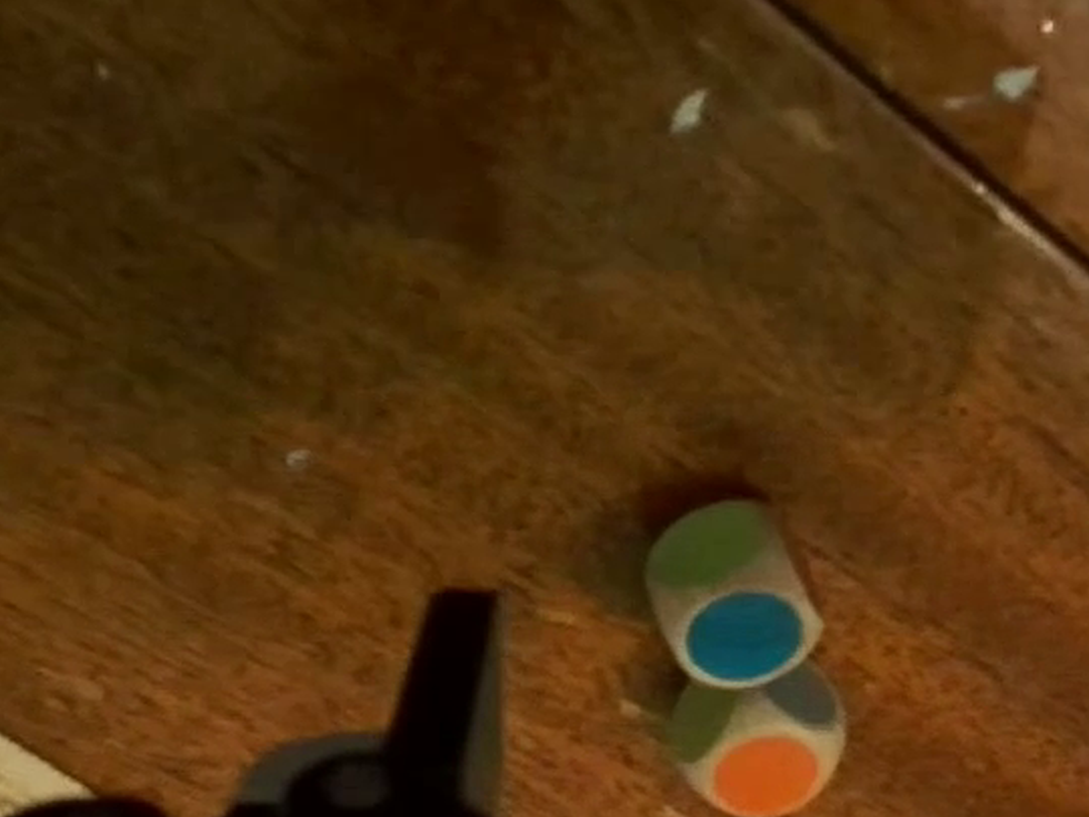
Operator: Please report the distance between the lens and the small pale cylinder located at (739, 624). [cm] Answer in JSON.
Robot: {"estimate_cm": 20.3}
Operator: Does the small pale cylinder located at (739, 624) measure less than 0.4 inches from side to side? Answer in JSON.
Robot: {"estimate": false}
